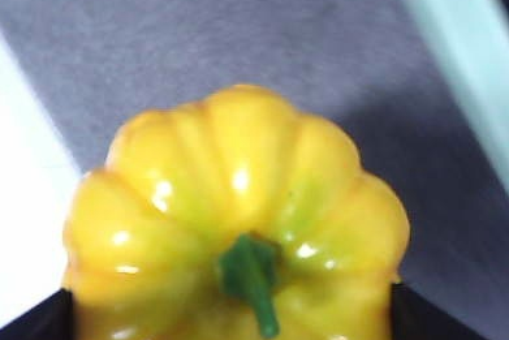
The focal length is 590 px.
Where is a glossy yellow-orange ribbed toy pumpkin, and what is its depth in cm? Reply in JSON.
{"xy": [238, 266], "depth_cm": 11.1}
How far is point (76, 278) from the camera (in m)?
0.116
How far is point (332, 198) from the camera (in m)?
0.117
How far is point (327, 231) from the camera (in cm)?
11.6
